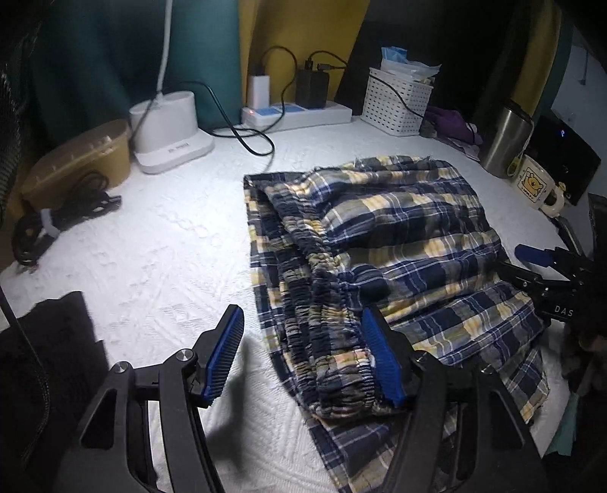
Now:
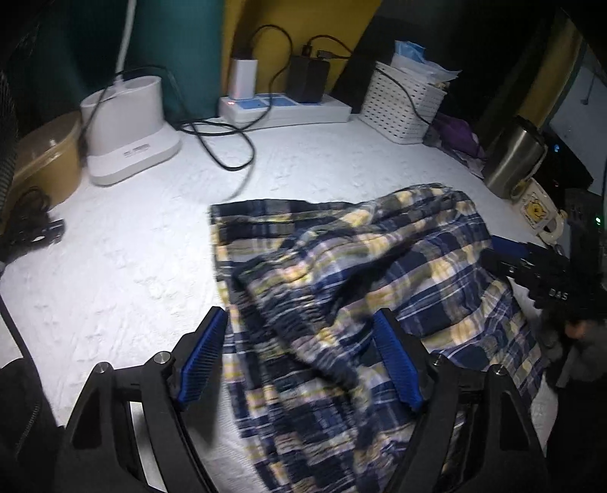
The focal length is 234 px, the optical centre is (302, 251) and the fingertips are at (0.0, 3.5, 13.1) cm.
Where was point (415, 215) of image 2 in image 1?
[393, 167]
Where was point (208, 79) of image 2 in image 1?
[232, 93]
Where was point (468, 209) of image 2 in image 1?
[451, 173]
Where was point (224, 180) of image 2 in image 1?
[251, 166]
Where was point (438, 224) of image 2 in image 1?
[418, 181]
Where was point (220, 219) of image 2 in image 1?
[251, 182]
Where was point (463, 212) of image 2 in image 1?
[446, 176]
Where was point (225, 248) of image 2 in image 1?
[254, 202]
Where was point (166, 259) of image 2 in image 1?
[210, 215]
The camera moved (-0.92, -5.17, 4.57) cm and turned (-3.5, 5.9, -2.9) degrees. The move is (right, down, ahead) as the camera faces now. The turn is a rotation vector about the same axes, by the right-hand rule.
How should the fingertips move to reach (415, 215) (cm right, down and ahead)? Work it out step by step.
In image 1: (393, 167)
Lens distortion: too large to triangulate
Estimated depth ≈ 13.6 cm
Right of the camera ≈ 7.3 cm
Down from the camera ≈ -2.3 cm
Offset = (right, down, depth) - fingertips = (7.3, -2.3, 13.6) - (0.0, 3.5, 13.1) = (7.3, -5.8, 0.5) cm
Between the fingers? no
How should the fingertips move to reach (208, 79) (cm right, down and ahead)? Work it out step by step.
In image 1: (232, 93)
Lens distortion: too large to triangulate
Estimated depth ≈ 19.6 cm
Right of the camera ≈ -10.6 cm
Down from the camera ≈ -19.5 cm
Offset = (right, down, depth) - fingertips = (-10.6, -19.5, 19.6) - (0.0, 3.5, 13.1) = (-10.6, -23.0, 6.5) cm
Between the fingers? no
